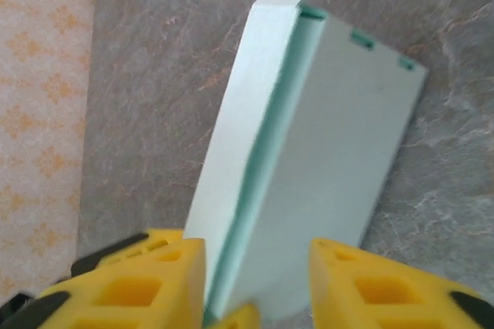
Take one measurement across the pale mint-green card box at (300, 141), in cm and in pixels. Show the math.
Real size ≈ 13.1 cm
Endpoints: (237, 307), (345, 24)
Apparent size = √((345 − 237)² + (307 − 24)²) = 303 px
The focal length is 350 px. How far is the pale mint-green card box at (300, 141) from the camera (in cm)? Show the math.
Distance from the camera = focal length × real size / apparent size = 350 × 13.1 / 303 = 15.1 cm
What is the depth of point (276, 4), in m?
0.134
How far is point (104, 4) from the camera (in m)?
0.622
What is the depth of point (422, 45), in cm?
20.8
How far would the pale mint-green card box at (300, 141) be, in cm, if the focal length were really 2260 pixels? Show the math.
Distance from the camera = focal length × real size / apparent size = 2260 × 13.1 / 303 = 97.7 cm
